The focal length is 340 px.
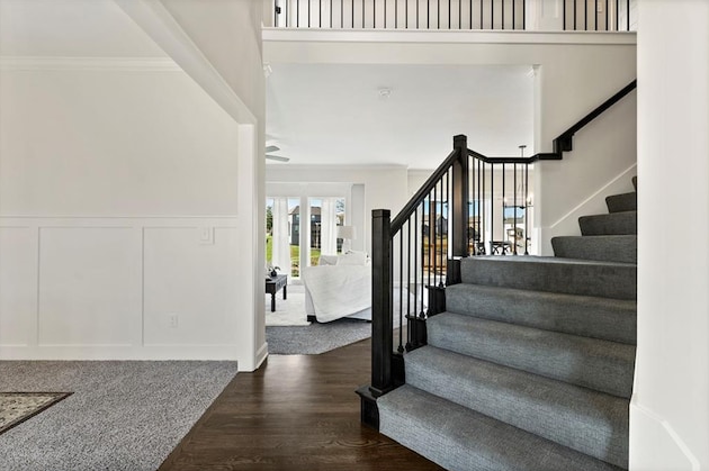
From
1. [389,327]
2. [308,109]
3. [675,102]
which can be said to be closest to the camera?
[675,102]

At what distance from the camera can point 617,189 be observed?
3269 millimetres

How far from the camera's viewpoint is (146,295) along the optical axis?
3.19 m

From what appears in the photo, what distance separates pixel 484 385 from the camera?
1770 millimetres

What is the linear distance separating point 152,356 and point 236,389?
1163mm

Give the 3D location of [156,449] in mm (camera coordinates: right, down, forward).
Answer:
(-1048, 1134, 1824)

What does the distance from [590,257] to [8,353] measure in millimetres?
5025

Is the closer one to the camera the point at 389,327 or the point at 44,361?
the point at 389,327

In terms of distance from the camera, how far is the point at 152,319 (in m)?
3.19

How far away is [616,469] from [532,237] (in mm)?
2386

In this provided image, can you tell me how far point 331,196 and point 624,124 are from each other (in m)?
6.02

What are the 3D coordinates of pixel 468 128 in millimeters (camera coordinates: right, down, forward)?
(1678, -1571, 5075)

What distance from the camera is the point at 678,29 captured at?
840 mm

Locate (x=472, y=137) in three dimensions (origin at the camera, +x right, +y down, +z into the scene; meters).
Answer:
(1.89, -1.58, 5.56)

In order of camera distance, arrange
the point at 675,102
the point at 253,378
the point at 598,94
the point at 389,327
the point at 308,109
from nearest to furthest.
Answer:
1. the point at 675,102
2. the point at 389,327
3. the point at 253,378
4. the point at 598,94
5. the point at 308,109

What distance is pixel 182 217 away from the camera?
3.22 m

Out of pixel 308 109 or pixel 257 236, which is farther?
pixel 308 109

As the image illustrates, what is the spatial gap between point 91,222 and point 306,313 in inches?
103

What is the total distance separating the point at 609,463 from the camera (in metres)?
1.37

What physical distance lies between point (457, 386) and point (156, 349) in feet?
8.93

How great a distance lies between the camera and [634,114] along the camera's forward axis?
3237 millimetres

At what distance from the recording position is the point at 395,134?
5.40 metres

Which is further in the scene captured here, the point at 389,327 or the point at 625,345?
the point at 389,327
